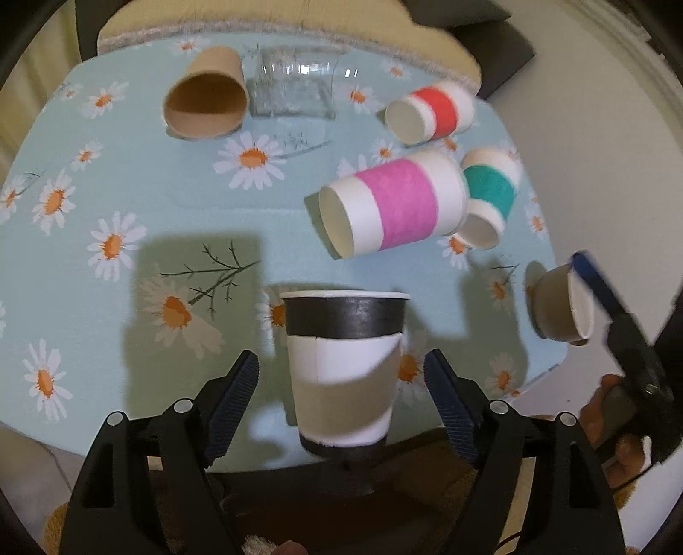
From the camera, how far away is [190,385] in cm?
14.2

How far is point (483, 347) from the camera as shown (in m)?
0.232

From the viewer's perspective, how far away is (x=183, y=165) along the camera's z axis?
168mm

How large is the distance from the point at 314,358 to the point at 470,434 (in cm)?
7.7

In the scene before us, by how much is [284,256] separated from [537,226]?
0.387 metres

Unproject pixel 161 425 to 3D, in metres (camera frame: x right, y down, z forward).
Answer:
(-0.055, 0.042, 0.058)

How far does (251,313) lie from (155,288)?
71 mm

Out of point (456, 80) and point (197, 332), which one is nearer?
point (197, 332)

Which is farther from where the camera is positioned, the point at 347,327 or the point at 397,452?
the point at 397,452

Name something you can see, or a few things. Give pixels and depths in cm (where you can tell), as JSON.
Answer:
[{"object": "brown sleeve", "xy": [344, 367], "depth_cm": 11.8}, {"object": "red-banded cup", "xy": [431, 111], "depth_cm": 20.9}, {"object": "daisy tablecloth", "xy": [86, 278]}, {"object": "small brown cup", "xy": [561, 305], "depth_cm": 22.3}, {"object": "glass", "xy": [295, 86]}, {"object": "pink-banded cup", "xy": [393, 205], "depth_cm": 15.5}]

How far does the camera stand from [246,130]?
0.193 m

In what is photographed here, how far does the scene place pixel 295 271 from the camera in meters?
0.184

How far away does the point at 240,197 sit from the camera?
180 millimetres

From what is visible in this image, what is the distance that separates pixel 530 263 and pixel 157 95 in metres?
0.499

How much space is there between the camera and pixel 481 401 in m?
0.074

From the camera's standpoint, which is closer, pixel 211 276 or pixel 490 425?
pixel 490 425

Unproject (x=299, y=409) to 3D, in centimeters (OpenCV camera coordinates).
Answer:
(-2.3, 6.6, 12.9)

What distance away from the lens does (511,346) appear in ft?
0.817
